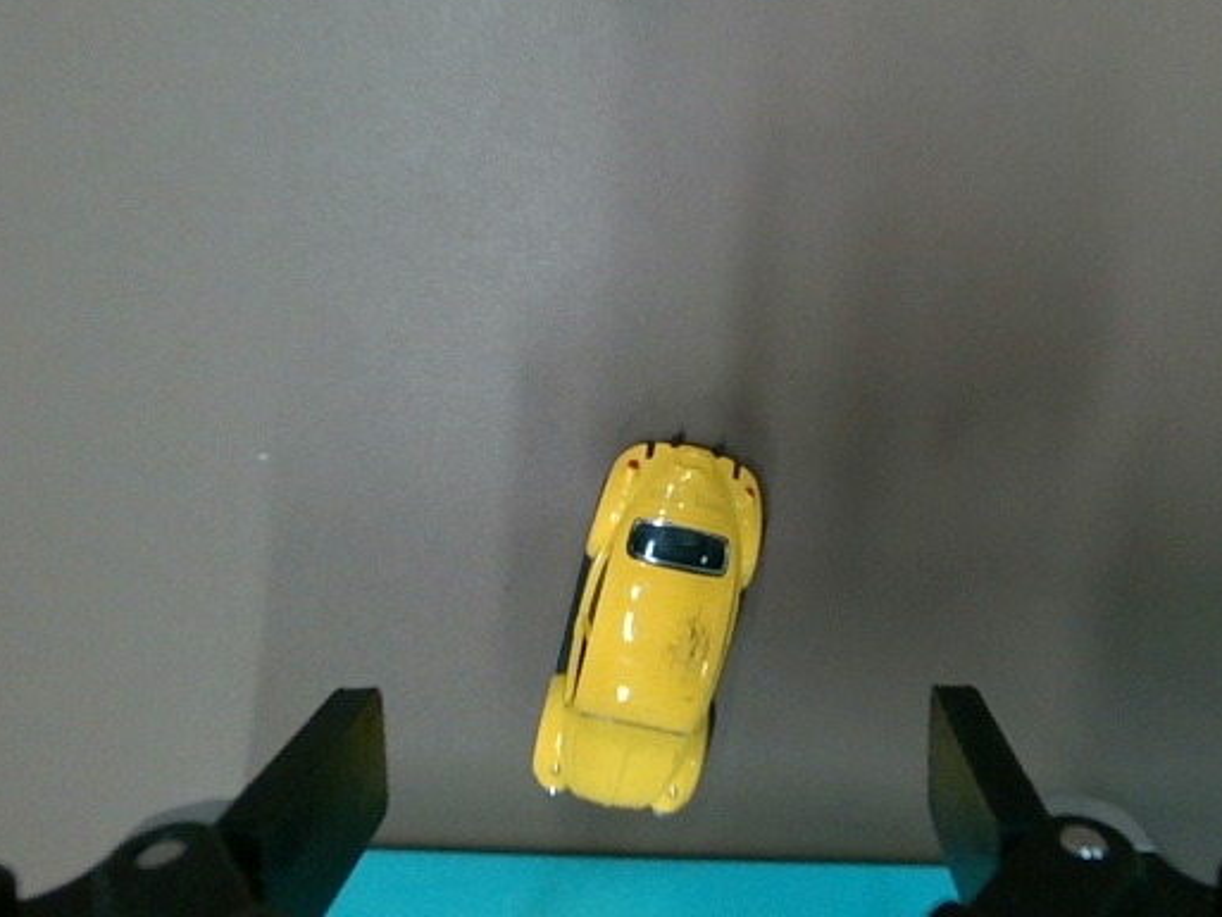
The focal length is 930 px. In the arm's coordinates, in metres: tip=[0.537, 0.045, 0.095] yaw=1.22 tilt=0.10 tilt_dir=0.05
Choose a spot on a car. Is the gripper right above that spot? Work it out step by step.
Car: pixel (675, 537)
Going straight down, the gripper lands at: (665, 552)
Error right in the image ≈ 0.002 m
Error up in the image ≈ 0.004 m
Image right, in the arm's axes = (cos(yaw), sin(yaw)) = (cos(1.22), sin(1.22)) = (0.344, 0.939)
Image up, in the arm's axes = (-sin(yaw), cos(yaw)) = (-0.939, 0.344)
Move = error right × image right + error up × image up = 0.002 × (0.344, 0.939) + 0.004 × (-0.939, 0.344) = (-0.003, 0.003) m
Target = tip + move = (0.537, 0.045) + (-0.003, 0.003) = (0.534, 0.048) m
Length of the move = √((-0.003)² + 0.003²) = 0.004 m
Lined up (within 0.02 m)? 0.004 < 0.02, so yes
